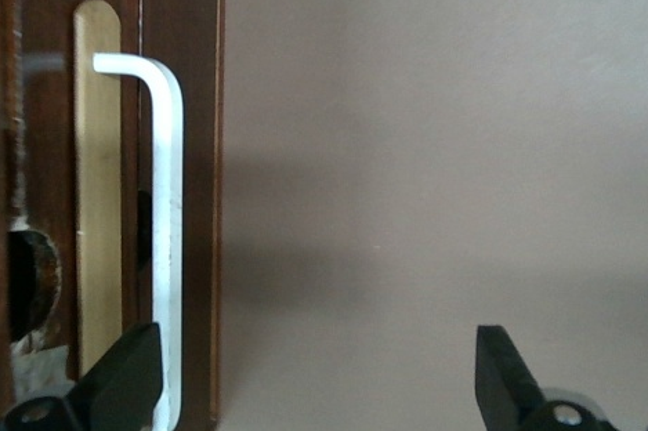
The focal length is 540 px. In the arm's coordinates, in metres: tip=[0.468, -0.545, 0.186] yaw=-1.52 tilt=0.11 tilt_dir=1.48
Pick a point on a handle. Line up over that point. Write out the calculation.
Handle: pixel (162, 230)
Going straight down, the gripper lands at: (370, 223)
Gap right in the image ≈ -0.068 m
Gap up in the image ≈ 0.029 m
Image right, in the arm's axes = (cos(yaw), sin(yaw)) = (cos(-1.52), sin(-1.52)) = (0.051, -0.999)
Image up, in the arm's axes = (-sin(yaw), cos(yaw)) = (0.999, 0.051)
Move = gap right · image right + gap up · image up = -0.068 · (0.051, -0.999) + 0.029 · (0.999, 0.051) = (0.026, 0.069) m
New position = tip + move = (0.468, -0.545) + (0.026, 0.069) = (0.494, -0.476) m
Length of the move = √(0.026² + 0.069²) = 0.074 m
Lined up already (within 0.02 m)? 0.074 ≥ 0.02, so no
